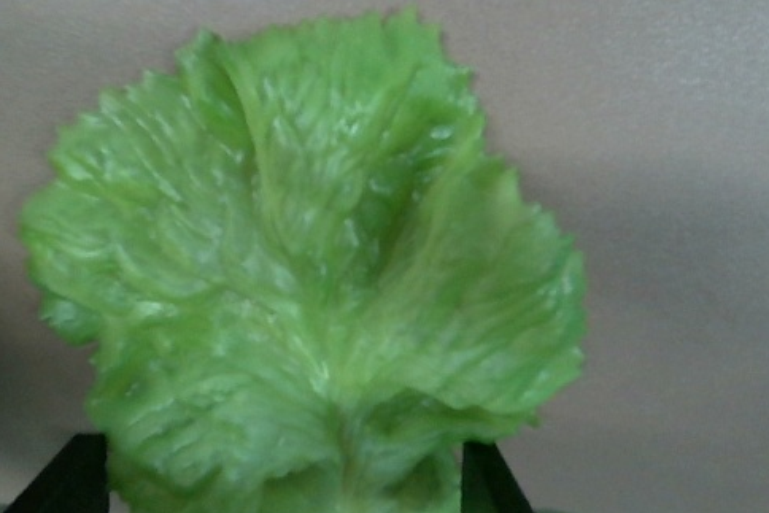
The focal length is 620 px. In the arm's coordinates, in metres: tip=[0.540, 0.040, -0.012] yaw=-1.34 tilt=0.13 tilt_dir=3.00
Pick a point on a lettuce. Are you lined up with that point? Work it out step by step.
Lettuce: at (310, 323)
Where the gripper would land: (290, 453)
Error right in the picture: about 0.008 m
Error up in the picture: about 0.048 m
Picture right, in the arm's axes = (cos(yaw), sin(yaw)) = (cos(-1.34), sin(-1.34)) = (0.229, -0.973)
Picture up, in the arm's axes = (-sin(yaw), cos(yaw)) = (0.973, 0.229)
Move = error right * picture right + error up * picture up = 0.008 * (0.229, -0.973) + 0.048 * (0.973, 0.229) = (0.049, 0.003) m
Target = tip + move = (0.540, 0.040) + (0.049, 0.003) = (0.589, 0.043) m
Distance to move = sqrt(0.049^2 + 0.003^2) = 0.049 m
Lined up (within 0.02 m)? 0.049 >= 0.02, so no
